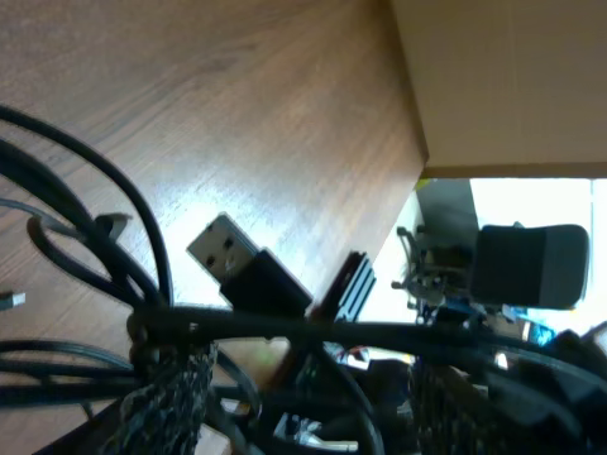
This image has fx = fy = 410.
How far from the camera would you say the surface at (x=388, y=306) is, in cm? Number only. 278.0
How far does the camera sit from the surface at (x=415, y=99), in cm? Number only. 78.0
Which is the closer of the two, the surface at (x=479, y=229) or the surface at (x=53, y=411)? surface at (x=53, y=411)
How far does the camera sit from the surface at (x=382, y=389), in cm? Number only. 41.8
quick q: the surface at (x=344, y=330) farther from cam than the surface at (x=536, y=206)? nope
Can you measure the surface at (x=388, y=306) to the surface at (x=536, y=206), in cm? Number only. 112.4
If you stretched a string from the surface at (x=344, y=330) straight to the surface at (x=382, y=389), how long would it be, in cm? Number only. 36.0
